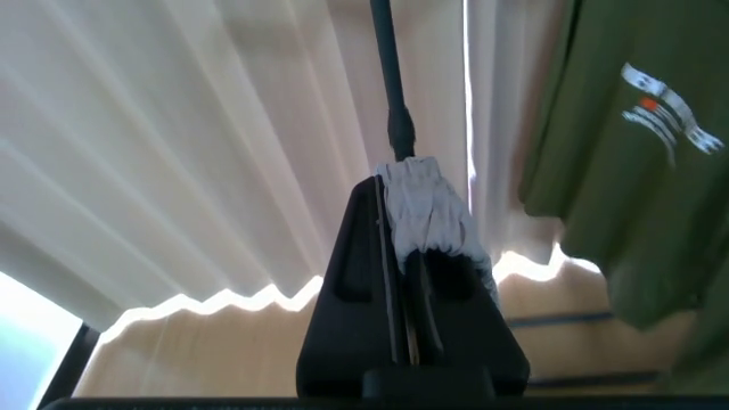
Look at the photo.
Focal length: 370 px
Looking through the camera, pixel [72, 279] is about 121.2 centimeters away.
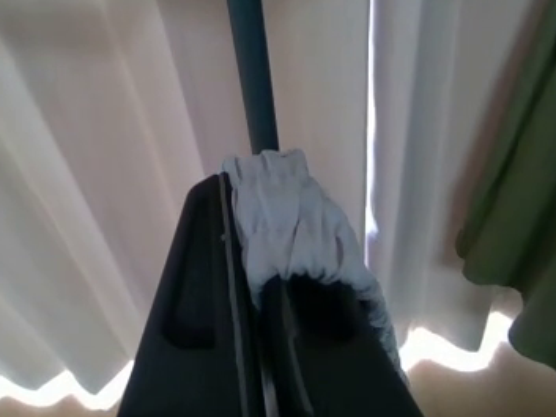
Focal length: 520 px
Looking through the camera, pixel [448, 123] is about 61.8 centimeters away.
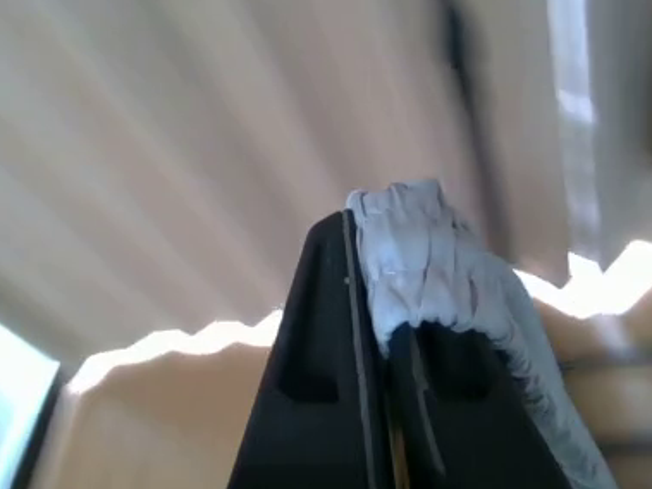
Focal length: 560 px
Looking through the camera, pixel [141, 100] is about 81.4 centimeters away.
